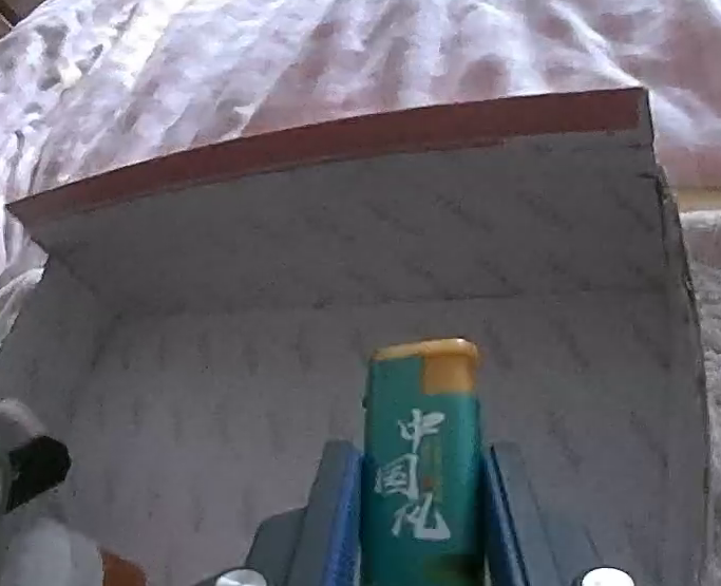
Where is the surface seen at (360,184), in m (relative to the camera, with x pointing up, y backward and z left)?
(0.034, -0.202, 0.000)

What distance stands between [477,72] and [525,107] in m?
0.189

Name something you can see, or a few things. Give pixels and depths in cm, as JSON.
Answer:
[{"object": "green lighter", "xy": [422, 525], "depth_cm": 10.5}]

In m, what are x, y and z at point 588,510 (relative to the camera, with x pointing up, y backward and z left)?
(-0.062, -0.169, -0.064)

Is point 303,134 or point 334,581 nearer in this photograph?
point 334,581

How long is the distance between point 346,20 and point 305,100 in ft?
0.254

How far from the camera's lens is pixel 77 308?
0.307 metres

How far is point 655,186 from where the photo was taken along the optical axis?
16.5cm

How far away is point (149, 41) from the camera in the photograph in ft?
2.288

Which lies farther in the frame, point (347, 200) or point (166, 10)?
point (166, 10)

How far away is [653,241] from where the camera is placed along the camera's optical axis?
0.183 m

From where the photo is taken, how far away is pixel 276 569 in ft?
0.280

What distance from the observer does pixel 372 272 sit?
9.35 inches

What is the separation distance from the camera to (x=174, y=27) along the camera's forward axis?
0.695 metres

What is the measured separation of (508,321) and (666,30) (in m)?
0.193

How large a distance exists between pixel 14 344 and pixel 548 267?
23.9cm

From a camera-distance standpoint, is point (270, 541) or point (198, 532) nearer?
point (270, 541)

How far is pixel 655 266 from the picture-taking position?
0.193m
